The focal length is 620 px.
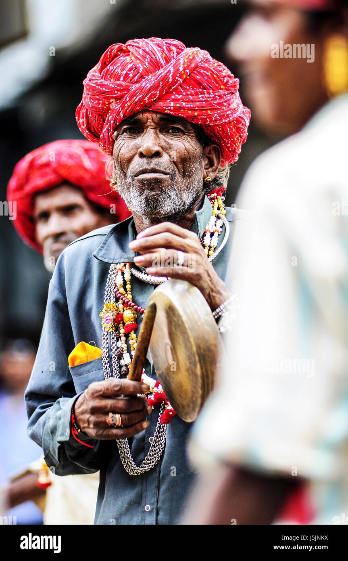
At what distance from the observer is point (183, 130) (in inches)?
103

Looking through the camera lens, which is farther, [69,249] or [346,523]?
[69,249]

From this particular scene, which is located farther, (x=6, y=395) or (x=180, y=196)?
(x=6, y=395)

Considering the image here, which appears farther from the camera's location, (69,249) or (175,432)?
(69,249)

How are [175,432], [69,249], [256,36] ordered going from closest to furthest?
[256,36]
[175,432]
[69,249]

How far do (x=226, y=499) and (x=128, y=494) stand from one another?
5.01ft

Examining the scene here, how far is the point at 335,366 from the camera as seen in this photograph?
34.4 inches

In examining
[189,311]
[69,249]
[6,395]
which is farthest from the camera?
[6,395]

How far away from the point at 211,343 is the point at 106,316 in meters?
0.97

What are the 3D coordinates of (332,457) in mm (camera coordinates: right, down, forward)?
(239, 266, 939)

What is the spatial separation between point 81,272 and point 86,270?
0.03m

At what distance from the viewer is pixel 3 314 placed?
428 cm

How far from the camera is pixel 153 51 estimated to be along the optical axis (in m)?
2.55

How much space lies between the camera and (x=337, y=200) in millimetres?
944

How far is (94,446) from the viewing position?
2.42m

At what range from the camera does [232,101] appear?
262cm

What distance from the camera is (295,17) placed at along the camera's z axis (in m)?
1.14

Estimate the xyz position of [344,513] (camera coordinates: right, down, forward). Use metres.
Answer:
(0.29, 0.40, 1.06)

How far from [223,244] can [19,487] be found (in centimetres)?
207

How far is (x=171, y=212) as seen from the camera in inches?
101

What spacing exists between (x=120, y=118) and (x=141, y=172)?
25 cm

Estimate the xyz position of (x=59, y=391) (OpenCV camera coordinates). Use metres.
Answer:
(-0.48, 0.47, 2.61)

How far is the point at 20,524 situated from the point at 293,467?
2.34 meters
